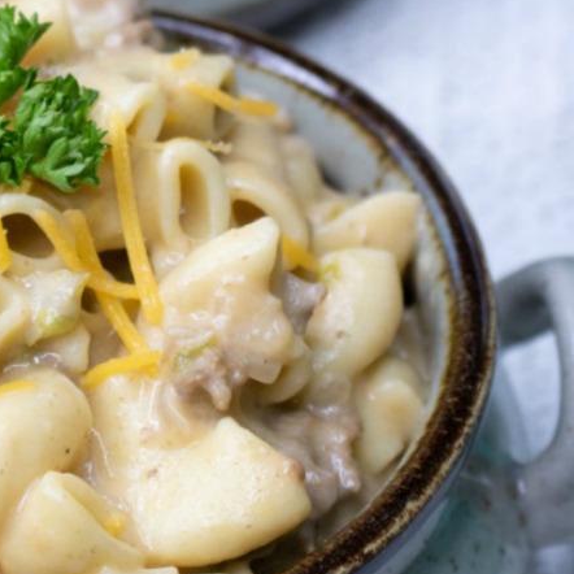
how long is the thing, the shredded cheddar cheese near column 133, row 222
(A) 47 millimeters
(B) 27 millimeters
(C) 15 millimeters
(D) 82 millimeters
B
